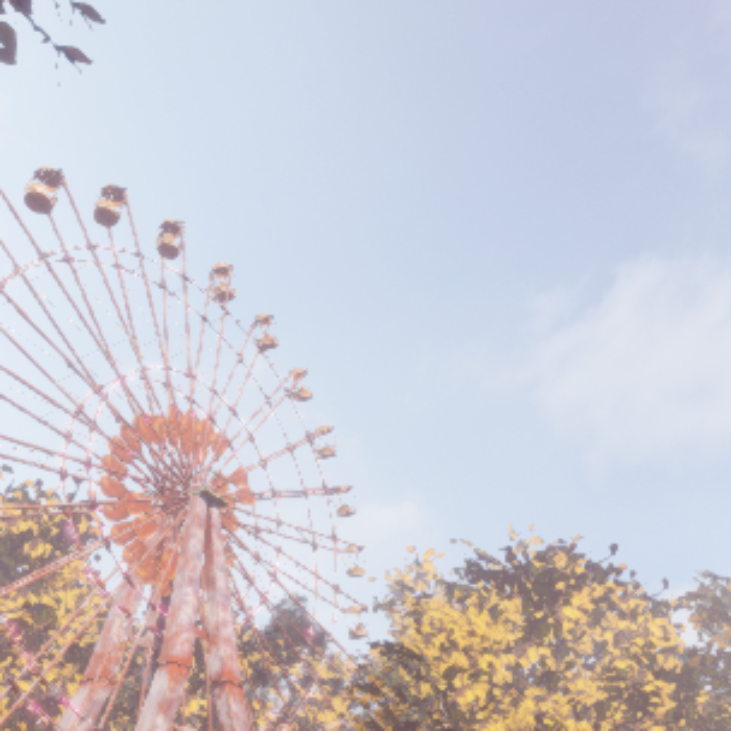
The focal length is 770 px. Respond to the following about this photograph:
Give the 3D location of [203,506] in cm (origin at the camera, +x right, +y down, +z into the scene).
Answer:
(-1015, 931, 4752)

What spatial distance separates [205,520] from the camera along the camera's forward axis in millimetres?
47218

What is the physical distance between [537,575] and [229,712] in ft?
87.8

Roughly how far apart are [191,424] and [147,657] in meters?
15.7

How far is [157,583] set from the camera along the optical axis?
46.0 meters

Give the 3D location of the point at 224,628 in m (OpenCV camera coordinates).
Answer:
(-8.37, 15.99, 43.67)

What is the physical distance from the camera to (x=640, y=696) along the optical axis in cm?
5256

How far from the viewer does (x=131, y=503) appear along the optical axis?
145 feet

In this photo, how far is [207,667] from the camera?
44.1m

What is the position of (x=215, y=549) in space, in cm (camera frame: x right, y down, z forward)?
(-934, 1188, 4664)

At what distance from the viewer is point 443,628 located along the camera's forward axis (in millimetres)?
41577

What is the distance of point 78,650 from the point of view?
61.8 metres

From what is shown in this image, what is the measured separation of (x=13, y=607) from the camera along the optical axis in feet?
223

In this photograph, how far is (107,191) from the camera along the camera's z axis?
55.2 metres
